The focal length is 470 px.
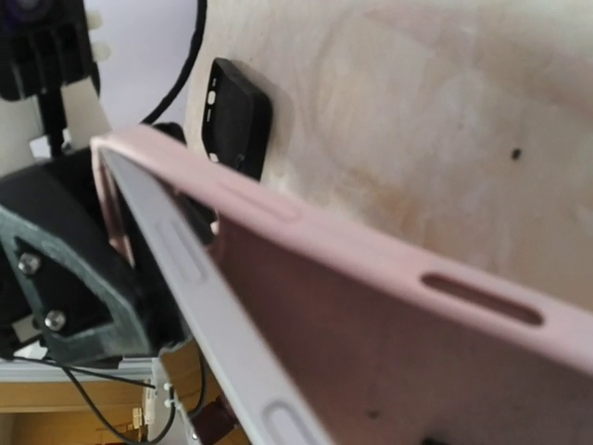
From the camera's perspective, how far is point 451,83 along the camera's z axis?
0.435 feet

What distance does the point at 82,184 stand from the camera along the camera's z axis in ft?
0.509

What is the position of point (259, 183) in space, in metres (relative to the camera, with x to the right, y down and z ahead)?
(-0.020, -0.025, 0.291)

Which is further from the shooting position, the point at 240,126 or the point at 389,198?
the point at 240,126

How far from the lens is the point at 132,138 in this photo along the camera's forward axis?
0.318 ft

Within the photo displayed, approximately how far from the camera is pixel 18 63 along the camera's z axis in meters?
0.130

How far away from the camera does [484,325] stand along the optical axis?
0.230 ft

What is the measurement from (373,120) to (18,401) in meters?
1.647

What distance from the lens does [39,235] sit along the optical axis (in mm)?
121

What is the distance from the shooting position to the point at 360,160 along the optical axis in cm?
18.0

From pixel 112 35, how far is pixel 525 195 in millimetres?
574

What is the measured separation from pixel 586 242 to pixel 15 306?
0.576ft

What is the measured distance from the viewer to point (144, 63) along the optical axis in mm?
575

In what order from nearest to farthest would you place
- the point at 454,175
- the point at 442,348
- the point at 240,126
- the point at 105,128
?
the point at 442,348
the point at 454,175
the point at 105,128
the point at 240,126

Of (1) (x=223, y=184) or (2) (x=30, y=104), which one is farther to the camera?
(2) (x=30, y=104)

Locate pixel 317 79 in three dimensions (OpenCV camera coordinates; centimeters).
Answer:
(1.2, -6.8, 22.0)

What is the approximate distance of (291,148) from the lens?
0.246m

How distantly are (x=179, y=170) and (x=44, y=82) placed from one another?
8.6cm

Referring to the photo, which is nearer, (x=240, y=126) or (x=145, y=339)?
(x=145, y=339)

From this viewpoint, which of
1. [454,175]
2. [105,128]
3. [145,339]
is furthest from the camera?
[105,128]

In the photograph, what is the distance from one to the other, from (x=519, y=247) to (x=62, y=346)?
141 millimetres

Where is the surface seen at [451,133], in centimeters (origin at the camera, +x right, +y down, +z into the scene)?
(4.7, -2.6, 13.3)

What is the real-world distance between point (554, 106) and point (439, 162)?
0.140 ft
